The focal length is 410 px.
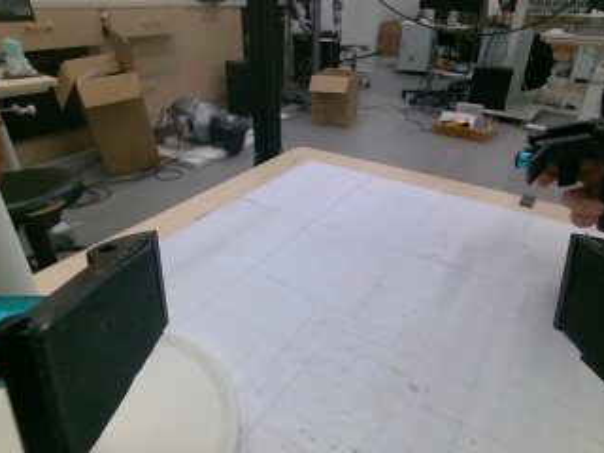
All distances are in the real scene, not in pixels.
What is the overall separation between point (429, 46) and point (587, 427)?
16.455 feet

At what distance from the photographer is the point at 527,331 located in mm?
376

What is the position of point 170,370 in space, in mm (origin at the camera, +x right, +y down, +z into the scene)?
(-103, 114, 327)

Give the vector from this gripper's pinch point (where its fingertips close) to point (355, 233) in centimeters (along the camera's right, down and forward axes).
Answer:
(5.6, 0.1, 42.1)

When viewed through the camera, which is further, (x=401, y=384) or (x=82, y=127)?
(x=82, y=127)

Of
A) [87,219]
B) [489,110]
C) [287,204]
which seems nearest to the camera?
[287,204]

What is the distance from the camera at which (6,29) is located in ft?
7.237

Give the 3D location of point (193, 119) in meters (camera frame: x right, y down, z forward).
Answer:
(-0.697, -0.689, 2.672)

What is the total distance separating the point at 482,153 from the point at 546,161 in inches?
104.56

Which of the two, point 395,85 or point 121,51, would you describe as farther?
point 395,85

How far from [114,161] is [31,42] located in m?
0.777

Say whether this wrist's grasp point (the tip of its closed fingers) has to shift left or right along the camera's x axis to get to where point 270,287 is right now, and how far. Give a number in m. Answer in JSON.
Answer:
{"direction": "left", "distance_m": 0.047}

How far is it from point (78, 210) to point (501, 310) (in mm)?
2077

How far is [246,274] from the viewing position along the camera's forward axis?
454 millimetres

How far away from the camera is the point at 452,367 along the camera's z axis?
0.340 metres

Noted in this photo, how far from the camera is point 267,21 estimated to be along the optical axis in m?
1.416

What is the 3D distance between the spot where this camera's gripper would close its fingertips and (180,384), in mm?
255

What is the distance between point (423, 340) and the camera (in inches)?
14.47

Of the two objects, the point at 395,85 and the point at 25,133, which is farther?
the point at 395,85

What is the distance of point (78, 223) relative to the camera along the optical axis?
1907 mm

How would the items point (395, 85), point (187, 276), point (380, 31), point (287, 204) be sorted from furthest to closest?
point (380, 31) > point (395, 85) > point (287, 204) > point (187, 276)

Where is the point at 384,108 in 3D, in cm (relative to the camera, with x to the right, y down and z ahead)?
(78.6, -112.7, 387.7)

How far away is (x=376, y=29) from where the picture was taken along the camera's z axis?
212.62 inches

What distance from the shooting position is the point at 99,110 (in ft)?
7.163

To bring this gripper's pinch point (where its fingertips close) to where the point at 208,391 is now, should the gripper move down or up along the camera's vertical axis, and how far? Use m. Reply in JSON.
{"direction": "down", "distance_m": 0.116}

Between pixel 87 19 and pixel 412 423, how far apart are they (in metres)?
2.976

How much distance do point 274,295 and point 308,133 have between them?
2884mm
